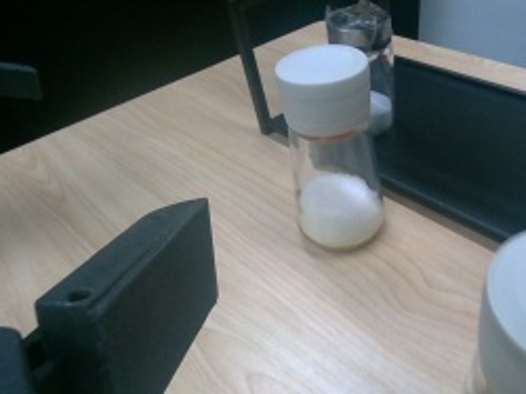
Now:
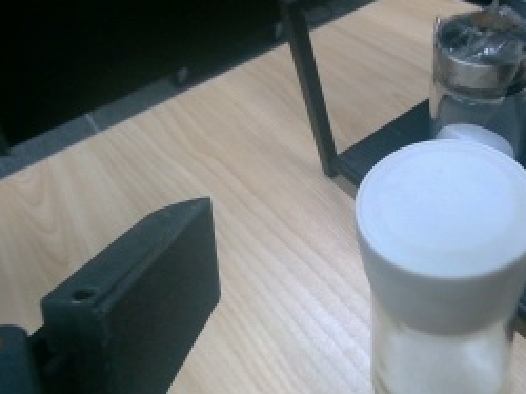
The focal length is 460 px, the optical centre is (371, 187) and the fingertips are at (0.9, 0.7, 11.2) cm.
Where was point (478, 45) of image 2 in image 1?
[354, 21]
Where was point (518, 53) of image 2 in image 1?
[375, 23]
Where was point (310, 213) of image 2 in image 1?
[252, 156]
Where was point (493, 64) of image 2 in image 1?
[361, 29]
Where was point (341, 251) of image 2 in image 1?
[277, 173]
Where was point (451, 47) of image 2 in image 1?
[337, 23]
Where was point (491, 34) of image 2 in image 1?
[361, 16]
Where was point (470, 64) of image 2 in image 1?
[348, 30]
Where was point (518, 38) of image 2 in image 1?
[376, 17]
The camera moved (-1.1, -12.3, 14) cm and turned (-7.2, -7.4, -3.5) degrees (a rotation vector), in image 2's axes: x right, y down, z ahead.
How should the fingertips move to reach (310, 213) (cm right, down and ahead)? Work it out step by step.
Match in image 1: (252, 156)
Lens distortion: small
With the camera's turn undone = (252, 156) rotated by (7.2, 7.4, 3.5) degrees = (316, 93)
Parallax in y = 93 - 213 = -120 px
Pixels from centre = 93 - 187 = -94 px
Depth = (focal length * move down - pixels from centre * move ahead) / parallax = (460 * (-12.3) - (-94) * 14) / (-120) = (-5658 - (-1316)) / (-120) = -4342 / (-120) = 36.2 cm
Right of the camera = (x - centre x) * depth / focal length = (310 - 371) * 36.2 / 460 = -4.8 cm
Down from the camera = (y - centre y) * depth / focal length = (213 - 187) * 36.2 / 460 = 2.0 cm
From the fingertips = (right, down, depth) - fingertips = (-4.8, 2.0, 36.2) - (0.9, 0.7, 11.2) = (-5.7, 1.3, 25.0) cm
Between the fingers? no
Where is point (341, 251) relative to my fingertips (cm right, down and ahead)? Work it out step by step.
Match in image 1: (277, 173)
Lens distortion: small
With the camera's turn undone = (277, 173) rotated by (7.2, 7.4, 3.5) degrees = (340, 111)
Parallax in y = 111 - 251 = -140 px
Pixels from centre = 111 - 187 = -76 px
Depth = (focal length * move down - pixels from centre * move ahead) / parallax = (460 * (-12.3) - (-76) * 14) / (-140) = (-5658 - (-1064)) / (-140) = -4594 / (-140) = 32.8 cm
Right of the camera = (x - centre x) * depth / focal length = (341 - 371) * 32.8 / 460 = -2.1 cm
Down from the camera = (y - centre y) * depth / focal length = (251 - 187) * 32.8 / 460 = 4.6 cm
From the fingertips = (right, down, depth) - fingertips = (-2.1, 4.6, 32.8) - (0.9, 0.7, 11.2) = (-3.0, 3.9, 21.6) cm
Between the fingers? no
